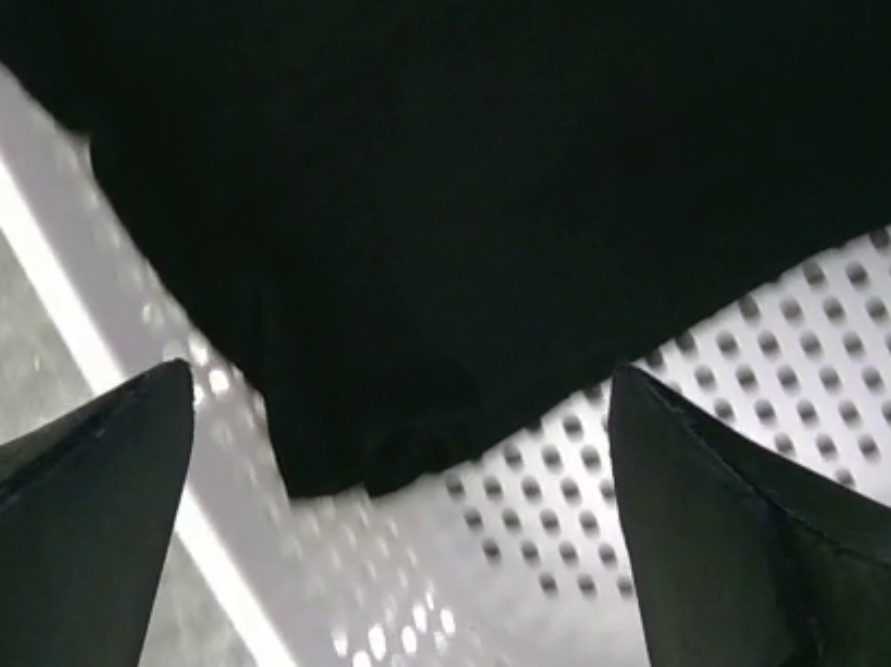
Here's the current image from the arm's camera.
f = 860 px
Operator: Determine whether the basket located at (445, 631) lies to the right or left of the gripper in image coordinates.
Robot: right
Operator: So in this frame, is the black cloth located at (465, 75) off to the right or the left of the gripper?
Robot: right
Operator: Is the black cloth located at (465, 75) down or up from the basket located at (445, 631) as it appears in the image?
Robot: up
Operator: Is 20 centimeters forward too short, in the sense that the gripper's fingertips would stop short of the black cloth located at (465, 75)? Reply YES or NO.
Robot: NO
